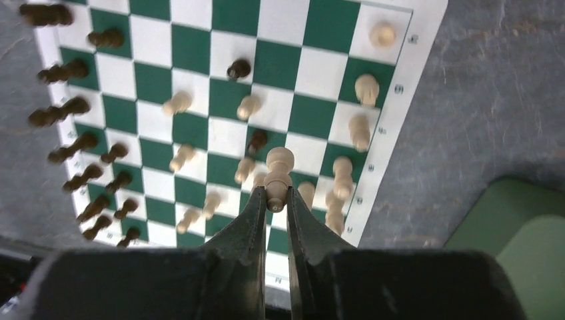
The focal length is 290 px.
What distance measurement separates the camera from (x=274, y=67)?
23.7 centimetres

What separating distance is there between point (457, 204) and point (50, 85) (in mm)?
409

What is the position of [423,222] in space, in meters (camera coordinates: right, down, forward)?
(0.139, 0.060, 0.279)

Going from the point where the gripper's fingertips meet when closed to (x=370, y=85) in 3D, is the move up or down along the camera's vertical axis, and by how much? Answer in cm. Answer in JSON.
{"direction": "up", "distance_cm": 7.2}

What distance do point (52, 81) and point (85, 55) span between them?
0.04 meters

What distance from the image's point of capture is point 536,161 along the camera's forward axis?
23.5 centimetres

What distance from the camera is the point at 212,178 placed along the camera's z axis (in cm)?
29.7

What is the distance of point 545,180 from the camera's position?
241 millimetres

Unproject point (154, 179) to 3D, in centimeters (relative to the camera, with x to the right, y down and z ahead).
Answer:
(-13.8, 2.1, 31.1)

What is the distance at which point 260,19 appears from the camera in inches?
8.74

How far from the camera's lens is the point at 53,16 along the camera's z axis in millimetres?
229

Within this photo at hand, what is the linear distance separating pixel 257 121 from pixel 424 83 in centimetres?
14.1

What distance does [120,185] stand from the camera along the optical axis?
30.6cm

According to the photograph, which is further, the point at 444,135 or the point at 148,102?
the point at 148,102

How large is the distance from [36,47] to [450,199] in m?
0.41

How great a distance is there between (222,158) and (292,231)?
0.20 metres

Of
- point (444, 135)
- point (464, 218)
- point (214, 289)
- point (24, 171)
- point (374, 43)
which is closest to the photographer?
point (214, 289)

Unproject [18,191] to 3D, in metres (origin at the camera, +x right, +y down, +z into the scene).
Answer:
(-0.331, 0.038, 0.359)

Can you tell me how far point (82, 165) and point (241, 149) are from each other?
191 mm

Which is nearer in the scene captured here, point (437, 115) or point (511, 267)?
point (437, 115)

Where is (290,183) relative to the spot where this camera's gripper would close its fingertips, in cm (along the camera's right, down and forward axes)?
(0.7, -0.6, 0.2)

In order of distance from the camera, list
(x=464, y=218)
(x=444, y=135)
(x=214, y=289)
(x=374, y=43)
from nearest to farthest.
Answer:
(x=214, y=289)
(x=374, y=43)
(x=444, y=135)
(x=464, y=218)

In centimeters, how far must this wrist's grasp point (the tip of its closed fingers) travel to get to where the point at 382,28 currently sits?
12.8

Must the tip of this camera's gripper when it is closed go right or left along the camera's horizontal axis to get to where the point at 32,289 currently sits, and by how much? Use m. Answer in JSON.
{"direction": "left", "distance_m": 0.025}

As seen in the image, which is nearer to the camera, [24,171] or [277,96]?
[277,96]

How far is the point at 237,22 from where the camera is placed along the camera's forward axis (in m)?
0.23

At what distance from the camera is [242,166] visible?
0.883ft
